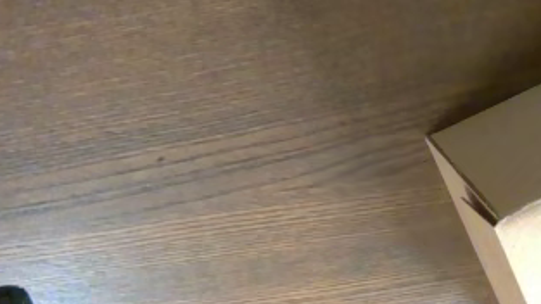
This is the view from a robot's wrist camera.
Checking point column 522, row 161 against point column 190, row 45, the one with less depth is point column 522, row 161.
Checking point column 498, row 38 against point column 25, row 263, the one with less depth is point column 498, row 38.
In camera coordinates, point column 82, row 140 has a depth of 11.1 in.
